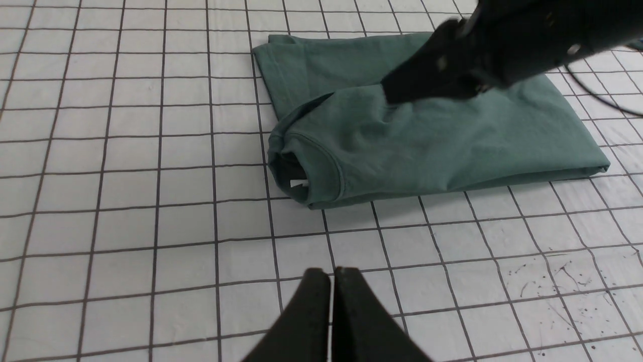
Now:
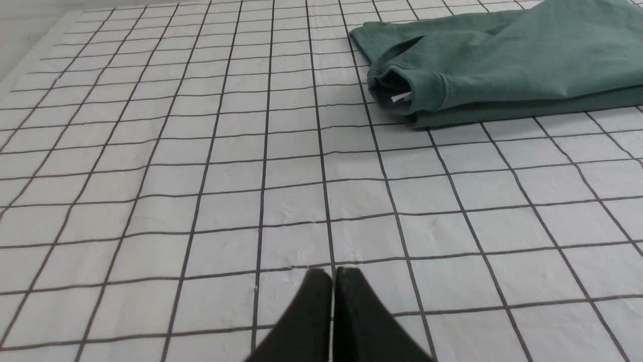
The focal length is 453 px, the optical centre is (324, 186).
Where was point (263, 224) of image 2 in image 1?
[153, 343]
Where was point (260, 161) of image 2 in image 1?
[150, 249]
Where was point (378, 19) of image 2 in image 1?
[284, 25]
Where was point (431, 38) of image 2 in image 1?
[335, 101]
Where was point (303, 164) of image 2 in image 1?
[196, 256]
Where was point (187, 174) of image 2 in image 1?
[69, 269]
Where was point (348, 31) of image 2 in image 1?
[252, 45]
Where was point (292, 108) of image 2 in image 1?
[186, 167]
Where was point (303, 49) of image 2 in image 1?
[200, 68]
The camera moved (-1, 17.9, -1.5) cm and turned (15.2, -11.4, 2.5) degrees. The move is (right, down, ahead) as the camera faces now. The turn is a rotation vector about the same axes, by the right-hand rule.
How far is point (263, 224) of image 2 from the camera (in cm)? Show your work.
Match in image 1: (153, 343)
Lens distortion: small
With the camera's turn undone = (153, 343) rotated by (-15.2, 11.4, -2.5) degrees = (244, 488)
Shift in y = 488 - 224 = 264 px
Pixels from centre = 488 - 186 = 302 px
Depth = (focal length * move down - pixels from centre * move ahead) / shift = (453 * 17.9 - 302 * (-1.5)) / 264 = (8108.7 - (-453)) / 264 = 8561.7 / 264 = 32.4 cm
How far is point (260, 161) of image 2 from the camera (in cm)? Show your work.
Match in image 1: (150, 249)
Lens distortion: small
With the camera's turn undone = (150, 249) rotated by (-15.2, 11.4, -2.5) degrees = (244, 378)
Shift in y = 378 - 161 = 217 px
Pixels from centre = 378 - 186 = 192 px
Depth = (focal length * move down - pixels from centre * move ahead) / shift = (453 * 17.9 - 192 * (-1.5)) / 217 = (8108.7 - (-288)) / 217 = 8396.7 / 217 = 38.7 cm
